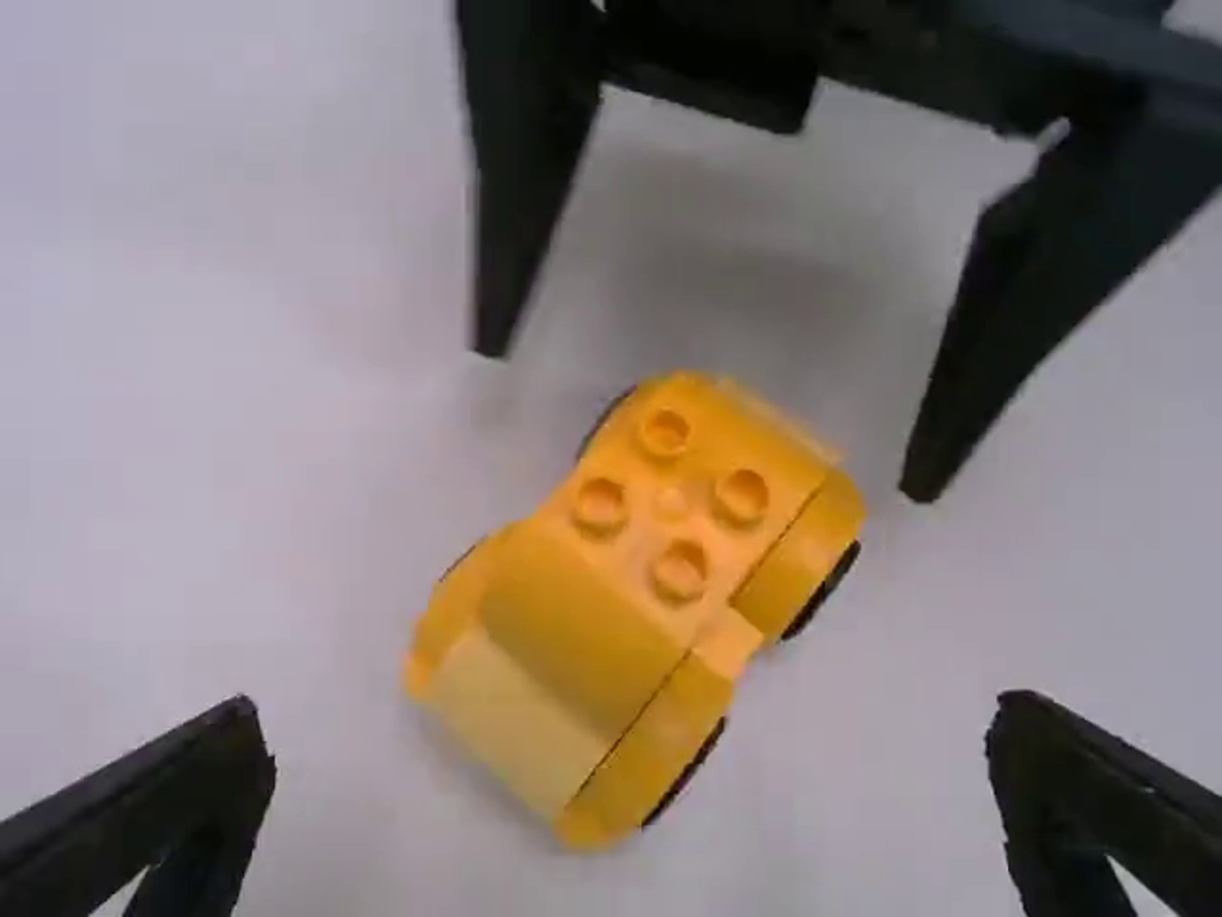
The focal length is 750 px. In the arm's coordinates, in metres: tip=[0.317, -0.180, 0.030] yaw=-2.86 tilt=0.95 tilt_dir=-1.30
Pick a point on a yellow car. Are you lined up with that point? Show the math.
Yellow car: pixel (631, 593)
Spot straight below the gripper: (629, 763)
Error right in the image ≈ 0.001 m
Error up in the image ≈ 0.024 m
Image right, in the arm's axes = (cos(yaw), sin(yaw)) = (cos(-2.86), sin(-2.86)) = (-0.961, -0.278)
Image up, in the arm's axes = (-sin(yaw), cos(yaw)) = (0.278, -0.961)
Move = error right · image right + error up · image up = 0.001 · (-0.961, -0.278) + 0.024 · (0.278, -0.961) = (0.006, -0.023) m
Goal = tip + move = (0.317, -0.180) + (0.006, -0.023) = (0.323, -0.203) m
Distance to move = √(0.006² + (-0.023)²) = 0.024 m
Lined up (within 0.02 m)? 0.024 ≥ 0.02, so no
